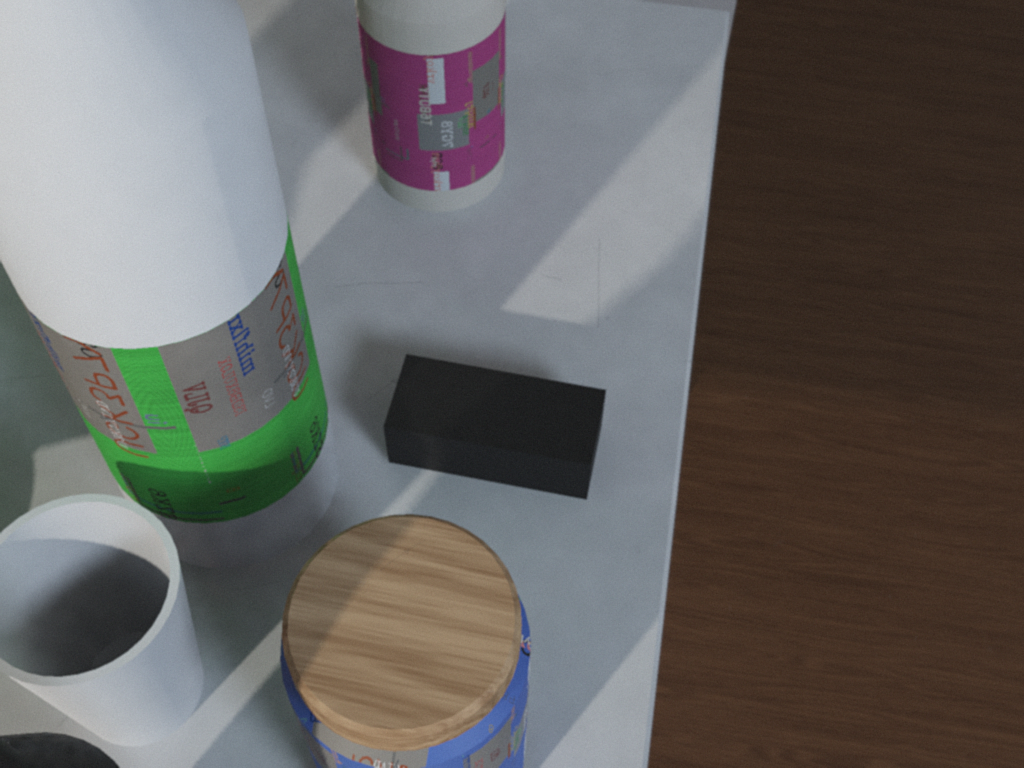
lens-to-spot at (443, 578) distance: 0.37 meters
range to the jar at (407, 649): 0.36 meters
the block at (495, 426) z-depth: 0.51 meters
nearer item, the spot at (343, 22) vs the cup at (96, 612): The cup at (96, 612)
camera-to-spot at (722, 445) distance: 1.38 meters
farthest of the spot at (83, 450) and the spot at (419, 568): The spot at (83, 450)
